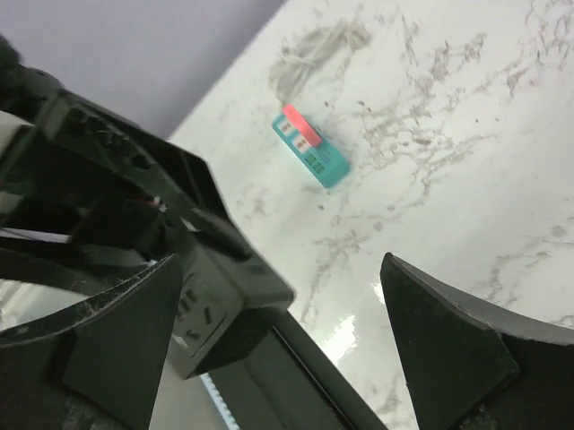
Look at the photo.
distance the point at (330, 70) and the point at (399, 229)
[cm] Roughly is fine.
roughly 33 cm
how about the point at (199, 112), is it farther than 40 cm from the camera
Yes.
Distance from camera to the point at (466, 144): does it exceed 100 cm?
No.
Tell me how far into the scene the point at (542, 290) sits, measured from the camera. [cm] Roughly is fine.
I'd estimate 36 cm.
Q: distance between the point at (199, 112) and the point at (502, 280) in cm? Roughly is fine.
Roughly 64 cm in a straight line.
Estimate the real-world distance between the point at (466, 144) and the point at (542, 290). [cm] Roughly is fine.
Roughly 20 cm.
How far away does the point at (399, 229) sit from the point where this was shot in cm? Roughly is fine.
Roughly 45 cm from the viewpoint.
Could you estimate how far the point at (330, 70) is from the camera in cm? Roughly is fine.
About 62 cm.
